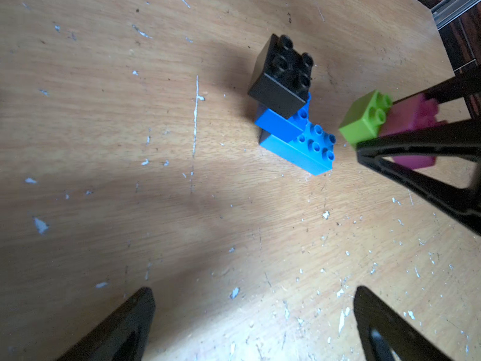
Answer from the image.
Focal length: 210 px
The lateral move that lines the hand up with the blue brick at (285,128) is twenty-six millimetres right.
Depth-wise, along the approach, the blue brick at (285,128) lies in front of the fingers by eighty-two millimetres.
